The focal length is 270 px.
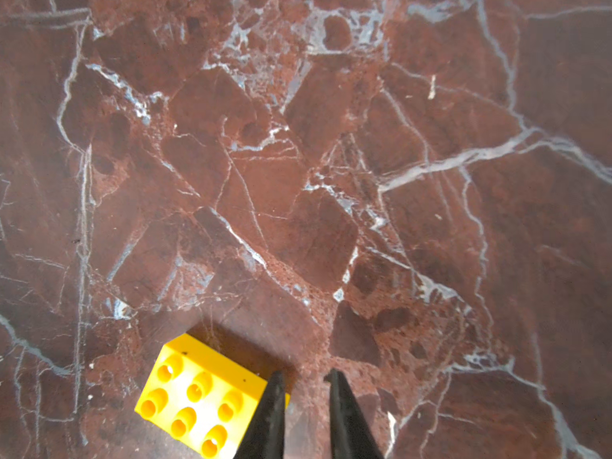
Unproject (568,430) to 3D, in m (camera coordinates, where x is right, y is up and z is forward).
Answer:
(0.121, -0.087, 0.124)

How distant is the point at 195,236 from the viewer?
14.8cm

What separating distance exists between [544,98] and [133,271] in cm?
23.3

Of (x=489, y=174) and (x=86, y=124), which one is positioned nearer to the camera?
(x=489, y=174)

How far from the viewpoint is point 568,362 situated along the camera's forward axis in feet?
0.414

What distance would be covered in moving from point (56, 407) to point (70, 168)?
0.414 ft

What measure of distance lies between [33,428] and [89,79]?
19.0cm

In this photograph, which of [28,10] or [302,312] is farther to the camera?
[28,10]

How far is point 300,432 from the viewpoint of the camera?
0.444 feet

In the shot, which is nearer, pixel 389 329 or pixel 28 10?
pixel 389 329

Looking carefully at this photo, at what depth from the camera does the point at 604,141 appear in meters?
0.132

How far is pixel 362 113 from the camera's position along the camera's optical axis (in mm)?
144

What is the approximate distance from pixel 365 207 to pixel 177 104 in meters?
0.120

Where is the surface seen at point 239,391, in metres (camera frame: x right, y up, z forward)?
(-0.030, -0.068, 0.121)

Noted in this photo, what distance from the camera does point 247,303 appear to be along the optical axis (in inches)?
5.60

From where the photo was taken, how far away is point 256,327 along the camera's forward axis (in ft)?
0.462

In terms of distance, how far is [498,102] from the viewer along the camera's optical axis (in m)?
0.138

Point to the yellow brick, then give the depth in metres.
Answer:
[201, 406], 0.121 metres
